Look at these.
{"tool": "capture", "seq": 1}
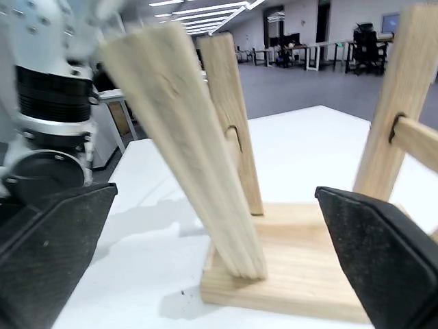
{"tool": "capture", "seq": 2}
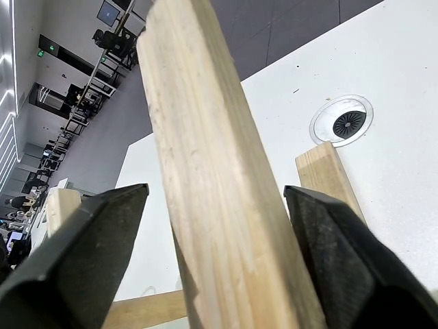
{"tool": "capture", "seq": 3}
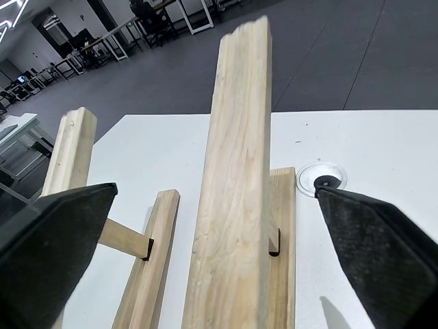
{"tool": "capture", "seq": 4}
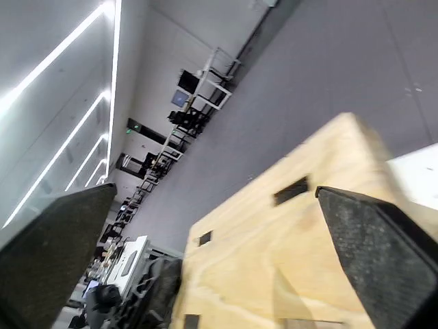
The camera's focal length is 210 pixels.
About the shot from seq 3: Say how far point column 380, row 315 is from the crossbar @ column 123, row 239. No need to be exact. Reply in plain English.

Just about 244 millimeters.

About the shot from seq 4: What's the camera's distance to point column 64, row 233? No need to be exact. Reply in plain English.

Its depth is about 63 millimeters.

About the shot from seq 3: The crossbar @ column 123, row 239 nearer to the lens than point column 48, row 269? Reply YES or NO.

NO

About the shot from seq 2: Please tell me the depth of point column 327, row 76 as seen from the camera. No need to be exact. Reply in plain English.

Depth: 254 millimeters.

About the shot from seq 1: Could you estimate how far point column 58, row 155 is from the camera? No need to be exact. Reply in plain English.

Point column 58, row 155 sits about 227 millimeters away.

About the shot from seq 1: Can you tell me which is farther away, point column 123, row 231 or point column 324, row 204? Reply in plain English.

Point column 123, row 231 is deeper.

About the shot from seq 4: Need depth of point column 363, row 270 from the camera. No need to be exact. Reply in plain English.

I'd estimate 67 millimeters.

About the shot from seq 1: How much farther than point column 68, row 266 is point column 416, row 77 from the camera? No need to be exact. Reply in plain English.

That's about 77 millimeters.

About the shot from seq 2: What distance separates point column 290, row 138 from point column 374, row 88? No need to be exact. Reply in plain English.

I get 93 millimeters.

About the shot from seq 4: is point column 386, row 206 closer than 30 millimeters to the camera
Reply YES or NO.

NO

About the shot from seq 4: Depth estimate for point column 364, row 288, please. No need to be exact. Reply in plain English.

I'd estimate 65 millimeters.

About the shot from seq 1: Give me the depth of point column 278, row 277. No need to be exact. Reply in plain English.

Depth: 209 millimeters.

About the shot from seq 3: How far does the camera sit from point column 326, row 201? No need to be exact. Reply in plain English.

88 millimeters from the camera.

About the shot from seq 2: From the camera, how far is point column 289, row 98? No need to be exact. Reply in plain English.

I'd say 285 millimeters.

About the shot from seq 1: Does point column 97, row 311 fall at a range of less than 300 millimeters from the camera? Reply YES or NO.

YES

